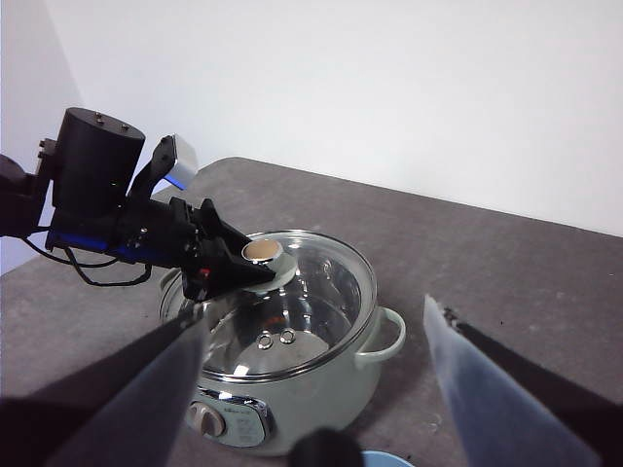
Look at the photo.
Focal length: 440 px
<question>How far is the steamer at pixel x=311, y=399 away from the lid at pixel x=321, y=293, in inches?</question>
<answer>~6.6 inches</answer>
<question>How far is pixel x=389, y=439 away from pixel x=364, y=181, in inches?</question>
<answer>~23.6 inches</answer>
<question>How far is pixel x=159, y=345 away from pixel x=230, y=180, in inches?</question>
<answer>~38.0 inches</answer>
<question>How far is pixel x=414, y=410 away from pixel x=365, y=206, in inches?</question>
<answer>~18.1 inches</answer>
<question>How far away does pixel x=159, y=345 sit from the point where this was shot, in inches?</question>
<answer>~3.9 inches</answer>
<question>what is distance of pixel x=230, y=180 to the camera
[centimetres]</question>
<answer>~103.7 centimetres</answer>
